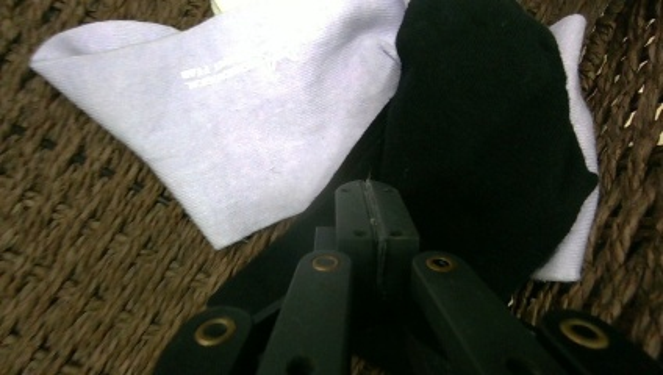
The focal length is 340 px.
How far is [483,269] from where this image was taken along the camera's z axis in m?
0.090

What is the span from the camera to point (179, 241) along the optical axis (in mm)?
137

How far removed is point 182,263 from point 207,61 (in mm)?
80

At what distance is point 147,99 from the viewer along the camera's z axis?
0.124m

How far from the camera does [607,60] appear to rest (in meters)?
0.150

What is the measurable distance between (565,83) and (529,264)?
5.5cm

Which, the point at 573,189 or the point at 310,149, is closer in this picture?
the point at 573,189

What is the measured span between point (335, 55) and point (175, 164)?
0.074 meters

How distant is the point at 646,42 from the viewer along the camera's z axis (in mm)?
132

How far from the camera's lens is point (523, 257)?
4.11 inches

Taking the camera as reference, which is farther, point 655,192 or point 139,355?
point 139,355

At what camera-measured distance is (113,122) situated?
0.405 feet

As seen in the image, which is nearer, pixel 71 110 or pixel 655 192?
pixel 655 192

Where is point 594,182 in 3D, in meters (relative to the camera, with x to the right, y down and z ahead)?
(0.084, -0.002, 0.107)

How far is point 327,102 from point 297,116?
1.3cm

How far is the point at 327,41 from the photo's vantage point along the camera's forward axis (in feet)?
0.419

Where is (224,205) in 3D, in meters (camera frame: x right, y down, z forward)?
(-0.042, 0.007, 0.132)

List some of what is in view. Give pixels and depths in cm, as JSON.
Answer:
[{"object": "pale lilac sock", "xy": [235, 116], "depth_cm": 12.8}, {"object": "black sock", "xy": [483, 139], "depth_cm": 9.7}]
